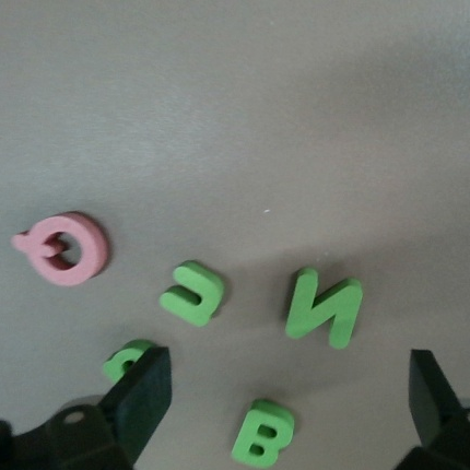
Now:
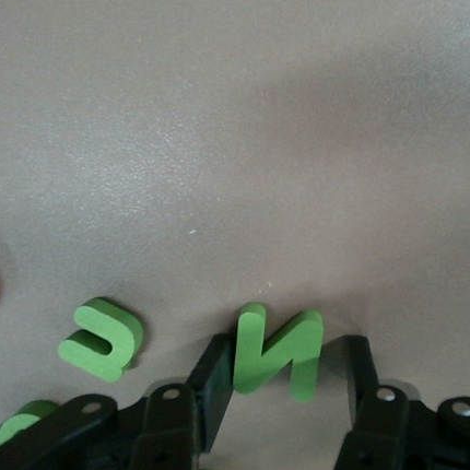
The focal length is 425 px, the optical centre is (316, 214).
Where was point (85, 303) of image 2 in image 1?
[181, 264]
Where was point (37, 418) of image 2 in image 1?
[140, 352]
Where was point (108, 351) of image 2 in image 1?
[198, 302]
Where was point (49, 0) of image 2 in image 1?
[157, 24]
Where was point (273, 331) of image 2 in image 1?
[323, 291]
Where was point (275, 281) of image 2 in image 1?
[330, 250]
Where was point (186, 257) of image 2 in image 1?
[259, 229]
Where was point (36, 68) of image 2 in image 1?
[145, 78]
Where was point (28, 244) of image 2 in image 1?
[136, 216]
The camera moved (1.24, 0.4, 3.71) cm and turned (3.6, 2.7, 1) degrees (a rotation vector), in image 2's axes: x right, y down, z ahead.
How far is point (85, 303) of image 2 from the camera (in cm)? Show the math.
In image 1: (181, 264)
Lens distortion: small
Without the rotation = (181, 264) rotated by (-3.6, -2.7, -1) degrees = (158, 295)
Shift in x = 158 - 85 = 73 px
Pixels from centre = 158 - 316 = -158 px
Depth = (focal length × move right - pixels from centre × move ahead) / shift = (425 × 1.24 - (-158) × 3.71) / 73 = (527 - (-586.18)) / 73 = 1113.18 / 73 = 15.2 cm
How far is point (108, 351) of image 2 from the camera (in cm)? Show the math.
In image 1: (198, 302)
Lens distortion: small
Without the rotation = (198, 302) rotated by (-3.6, -2.7, -1) degrees = (176, 334)
Shift in x = 176 - 108 = 68 px
Pixels from centre = 176 - 316 = -140 px
Depth = (focal length × move right - pixels from centre × move ahead) / shift = (425 × 1.24 - (-140) × 3.71) / 68 = (527 - (-519.4)) / 68 = 1046.4 / 68 = 15.4 cm
